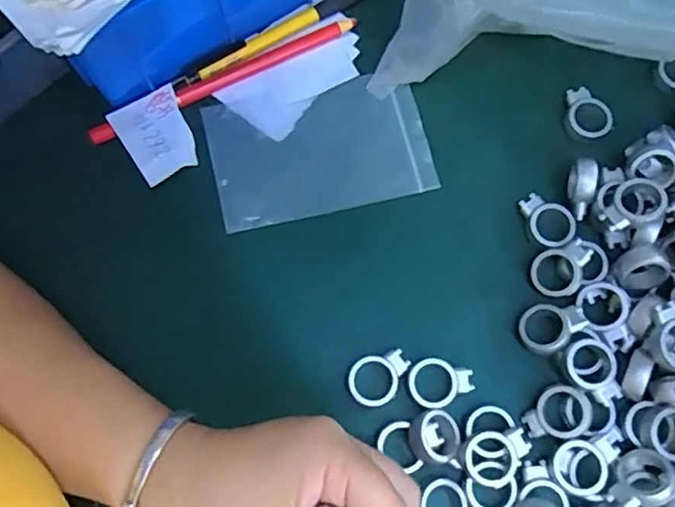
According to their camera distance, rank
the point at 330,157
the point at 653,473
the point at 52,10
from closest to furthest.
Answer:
1. the point at 52,10
2. the point at 653,473
3. the point at 330,157

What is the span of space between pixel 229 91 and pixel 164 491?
0.748 feet

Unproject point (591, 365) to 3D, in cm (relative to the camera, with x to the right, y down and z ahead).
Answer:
(13.4, 5.9, 31.7)

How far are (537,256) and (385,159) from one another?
0.332 ft

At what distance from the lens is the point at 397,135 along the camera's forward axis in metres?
0.35

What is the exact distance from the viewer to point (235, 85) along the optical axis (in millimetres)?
365

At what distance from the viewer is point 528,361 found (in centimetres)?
31.9

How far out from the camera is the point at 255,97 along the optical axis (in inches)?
14.34

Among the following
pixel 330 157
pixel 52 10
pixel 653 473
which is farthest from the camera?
pixel 330 157

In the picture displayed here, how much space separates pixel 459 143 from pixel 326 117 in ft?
0.26

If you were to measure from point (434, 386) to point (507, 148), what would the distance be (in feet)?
0.48

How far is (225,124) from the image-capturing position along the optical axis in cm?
35.7

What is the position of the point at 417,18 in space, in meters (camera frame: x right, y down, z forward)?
(0.046, -0.134, 0.346)

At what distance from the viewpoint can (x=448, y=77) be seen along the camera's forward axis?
368 millimetres

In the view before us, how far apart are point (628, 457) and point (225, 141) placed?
0.27 metres

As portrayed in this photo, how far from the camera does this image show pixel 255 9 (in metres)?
0.38

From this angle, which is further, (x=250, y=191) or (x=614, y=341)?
(x=250, y=191)

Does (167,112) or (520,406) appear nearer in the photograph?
(520,406)

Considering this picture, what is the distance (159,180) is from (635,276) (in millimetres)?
266

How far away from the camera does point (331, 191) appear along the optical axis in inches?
13.73

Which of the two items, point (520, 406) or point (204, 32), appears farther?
point (204, 32)

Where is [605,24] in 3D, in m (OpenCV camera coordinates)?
(0.110, -0.094, 0.248)

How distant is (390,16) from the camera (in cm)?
36.6
